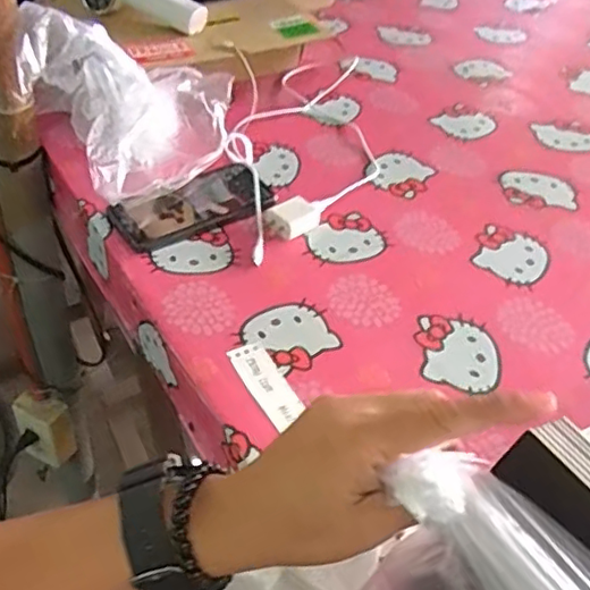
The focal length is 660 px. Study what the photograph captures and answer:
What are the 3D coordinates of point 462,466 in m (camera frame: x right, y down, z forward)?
(0.067, 0.069, 0.266)

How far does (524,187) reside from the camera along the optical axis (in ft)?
2.57

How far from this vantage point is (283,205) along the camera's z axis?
2.227 feet

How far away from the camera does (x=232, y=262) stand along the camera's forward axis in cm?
63.6

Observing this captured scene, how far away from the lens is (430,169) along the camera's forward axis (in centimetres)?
79.1

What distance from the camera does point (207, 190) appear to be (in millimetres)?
716

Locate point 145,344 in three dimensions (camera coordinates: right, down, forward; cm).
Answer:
(-14.2, 4.7, 61.4)

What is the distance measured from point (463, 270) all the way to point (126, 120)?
1.219ft

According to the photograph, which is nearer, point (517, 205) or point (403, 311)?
point (403, 311)

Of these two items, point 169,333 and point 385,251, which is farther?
point 385,251

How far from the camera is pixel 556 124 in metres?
0.90

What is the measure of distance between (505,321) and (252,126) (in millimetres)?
378

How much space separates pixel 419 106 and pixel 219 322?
480 mm

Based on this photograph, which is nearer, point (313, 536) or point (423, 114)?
point (313, 536)

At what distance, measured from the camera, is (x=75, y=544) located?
0.953 feet

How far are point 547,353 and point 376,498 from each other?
0.38 meters

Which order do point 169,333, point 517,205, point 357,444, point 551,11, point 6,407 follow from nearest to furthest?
1. point 357,444
2. point 169,333
3. point 517,205
4. point 551,11
5. point 6,407

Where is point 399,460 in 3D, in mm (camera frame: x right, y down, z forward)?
(41, 66, 262)

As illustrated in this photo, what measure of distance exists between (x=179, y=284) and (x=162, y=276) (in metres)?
0.02

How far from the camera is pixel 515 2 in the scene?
117.7 centimetres

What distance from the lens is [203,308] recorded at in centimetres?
58.6

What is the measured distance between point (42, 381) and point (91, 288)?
0.44m

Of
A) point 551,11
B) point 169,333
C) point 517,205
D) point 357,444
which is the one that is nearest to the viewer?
point 357,444
